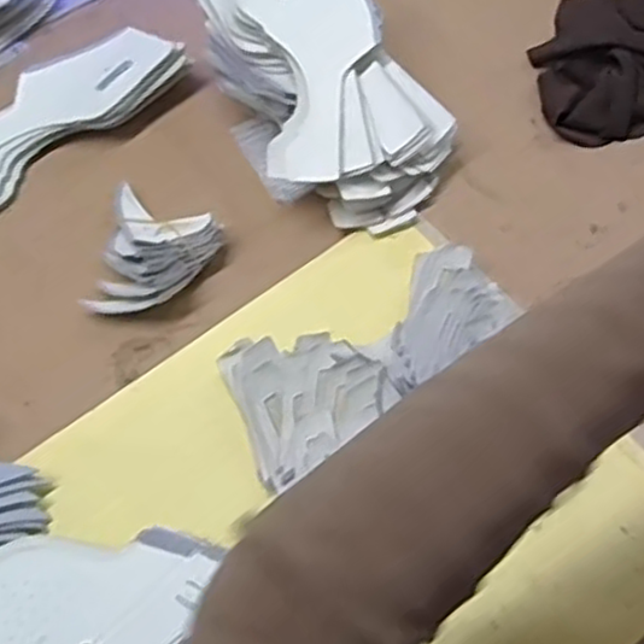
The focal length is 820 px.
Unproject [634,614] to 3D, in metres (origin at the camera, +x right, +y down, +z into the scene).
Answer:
(0.171, 0.160, 0.432)

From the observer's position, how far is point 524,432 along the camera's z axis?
0.253m

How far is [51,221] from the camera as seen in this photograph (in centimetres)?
61.7

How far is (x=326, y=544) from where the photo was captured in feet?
0.839

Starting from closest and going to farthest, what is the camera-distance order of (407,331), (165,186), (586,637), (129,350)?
(586,637) → (407,331) → (129,350) → (165,186)

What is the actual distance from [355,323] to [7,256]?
25.3 cm

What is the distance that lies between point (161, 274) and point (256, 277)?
63 millimetres

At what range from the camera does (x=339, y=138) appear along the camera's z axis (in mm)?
542

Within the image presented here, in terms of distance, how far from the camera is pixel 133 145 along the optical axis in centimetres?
63.6

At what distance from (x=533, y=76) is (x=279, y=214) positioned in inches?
8.80

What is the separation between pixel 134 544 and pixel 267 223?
23.7 cm

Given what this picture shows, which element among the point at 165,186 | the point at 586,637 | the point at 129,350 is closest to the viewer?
the point at 586,637

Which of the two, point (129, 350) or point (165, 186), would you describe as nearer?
point (129, 350)

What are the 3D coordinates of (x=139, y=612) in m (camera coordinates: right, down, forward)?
(-0.095, 0.153, 0.450)

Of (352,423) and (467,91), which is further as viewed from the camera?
(467,91)

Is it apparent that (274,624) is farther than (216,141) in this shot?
No

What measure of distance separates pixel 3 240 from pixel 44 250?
1.23 inches

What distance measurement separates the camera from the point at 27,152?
0.636 m

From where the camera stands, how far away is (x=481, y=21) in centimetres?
66.6

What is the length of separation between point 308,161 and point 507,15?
252mm

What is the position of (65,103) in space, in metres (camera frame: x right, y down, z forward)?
(-0.188, -0.163, 0.638)

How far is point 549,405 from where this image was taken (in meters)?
0.253

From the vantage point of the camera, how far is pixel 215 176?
0.615 meters
